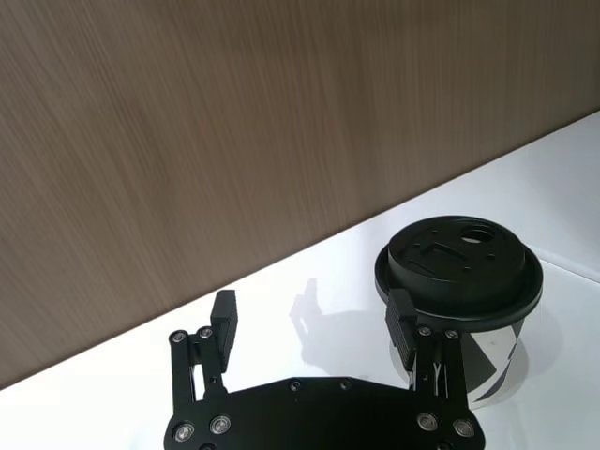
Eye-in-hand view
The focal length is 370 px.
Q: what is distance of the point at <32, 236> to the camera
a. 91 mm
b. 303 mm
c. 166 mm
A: b.
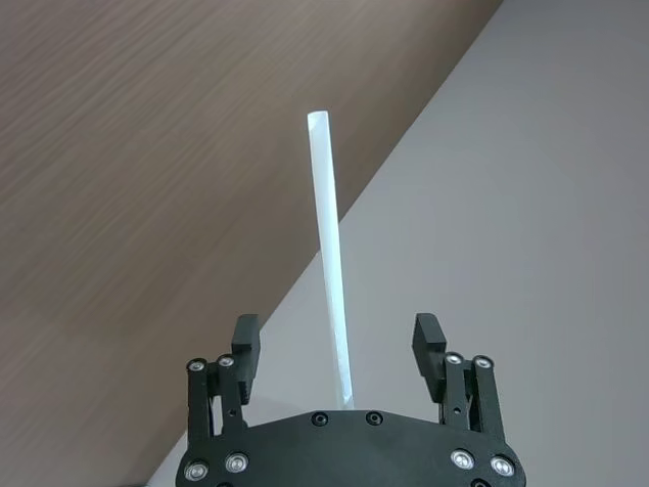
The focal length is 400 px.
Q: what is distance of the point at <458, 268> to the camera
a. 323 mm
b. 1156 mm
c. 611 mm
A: c.
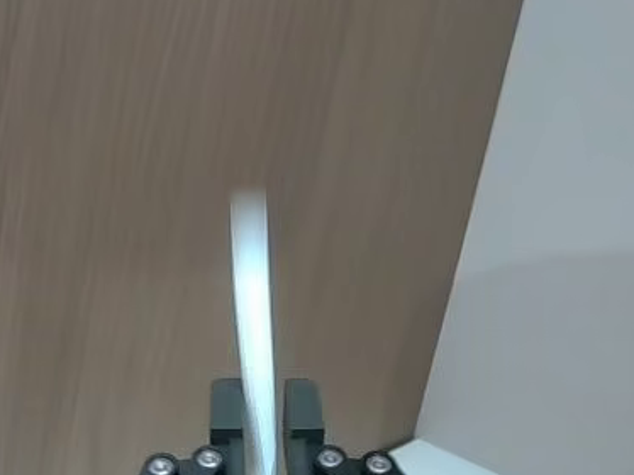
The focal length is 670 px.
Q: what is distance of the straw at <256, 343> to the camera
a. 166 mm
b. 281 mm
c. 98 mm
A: a.
